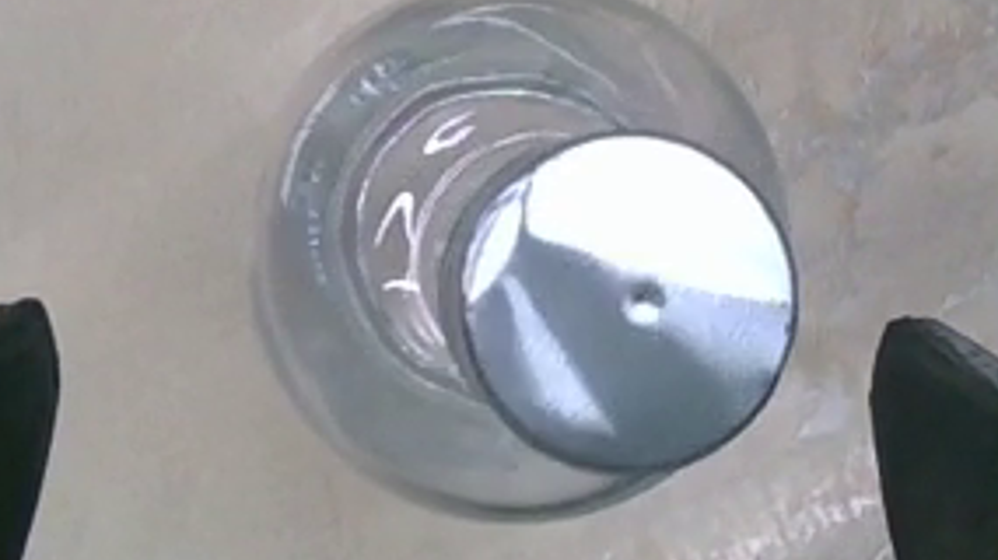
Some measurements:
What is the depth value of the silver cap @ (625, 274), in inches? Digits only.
5.7

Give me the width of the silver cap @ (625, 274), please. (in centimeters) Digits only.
3.2

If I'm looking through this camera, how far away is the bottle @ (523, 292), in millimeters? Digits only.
143

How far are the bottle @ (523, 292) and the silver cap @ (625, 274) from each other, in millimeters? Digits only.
10

